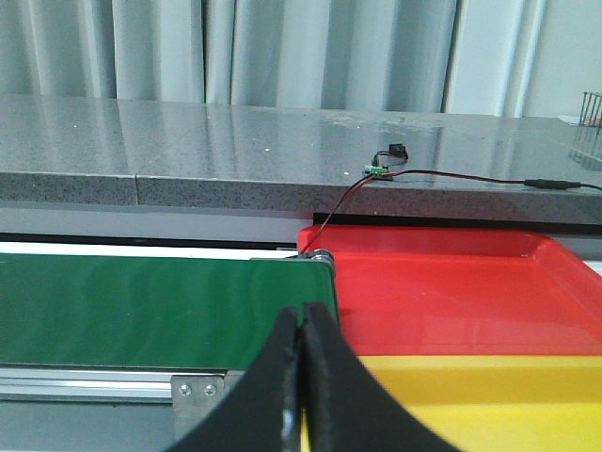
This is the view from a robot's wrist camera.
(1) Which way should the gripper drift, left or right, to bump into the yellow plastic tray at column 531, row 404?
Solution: right
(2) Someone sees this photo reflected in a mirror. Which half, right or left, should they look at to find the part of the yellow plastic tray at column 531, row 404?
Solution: left
